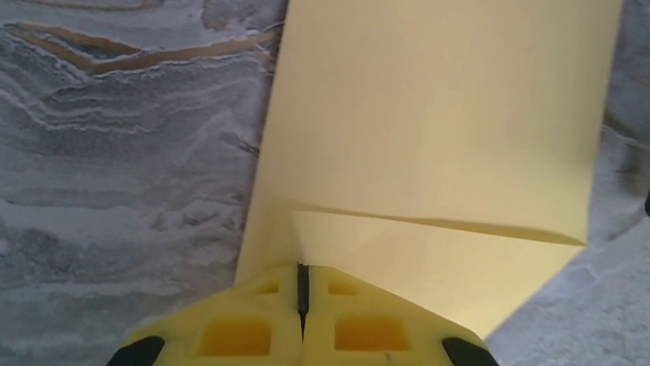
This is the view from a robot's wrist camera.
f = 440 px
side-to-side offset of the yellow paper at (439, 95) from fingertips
The side-to-side move that centers the gripper on the yellow paper at (439, 95) is 34 millimeters right.
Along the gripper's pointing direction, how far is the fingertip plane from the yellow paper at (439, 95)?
Along the tool axis, the yellow paper at (439, 95) sits beyond the tool tip by 33 millimeters.
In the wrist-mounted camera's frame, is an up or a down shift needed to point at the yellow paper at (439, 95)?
Judging by the wrist camera, the tool tip reaches alignment with the yellow paper at (439, 95) by moving up.
